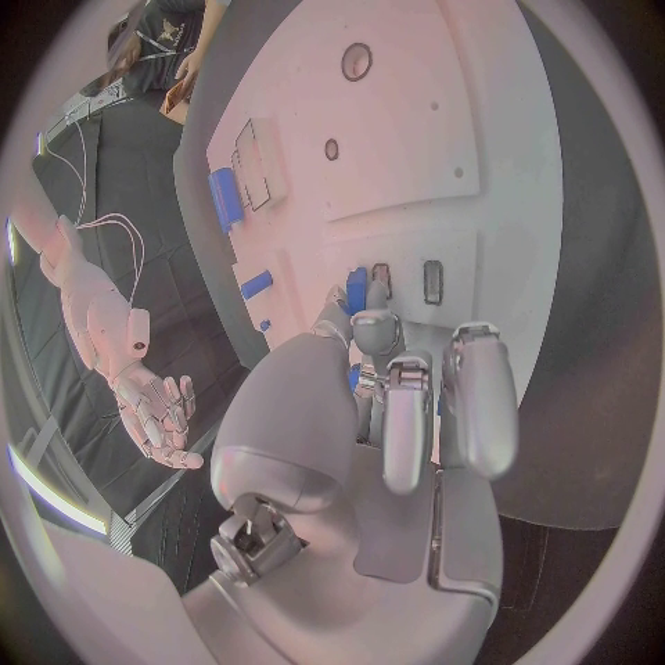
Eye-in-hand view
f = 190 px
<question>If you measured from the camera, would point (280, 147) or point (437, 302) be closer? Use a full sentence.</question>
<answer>Looking at point (280, 147) and point (437, 302), what sits nearer the lens is point (437, 302).</answer>
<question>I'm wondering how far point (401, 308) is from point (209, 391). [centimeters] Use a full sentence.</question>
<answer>The actual distance between point (209, 391) and point (401, 308) is close to 132.6 centimetres.</answer>
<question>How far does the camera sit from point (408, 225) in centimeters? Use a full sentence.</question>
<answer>The range from the camera to point (408, 225) is 10.8 centimetres.</answer>
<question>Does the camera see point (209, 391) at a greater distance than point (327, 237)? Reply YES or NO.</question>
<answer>YES</answer>
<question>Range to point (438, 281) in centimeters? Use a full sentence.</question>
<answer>Relative to the camera, point (438, 281) sits at a depth of 10.5 centimetres.</answer>
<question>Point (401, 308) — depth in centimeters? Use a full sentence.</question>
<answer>The camera sees point (401, 308) at a depth of 13.2 centimetres.</answer>
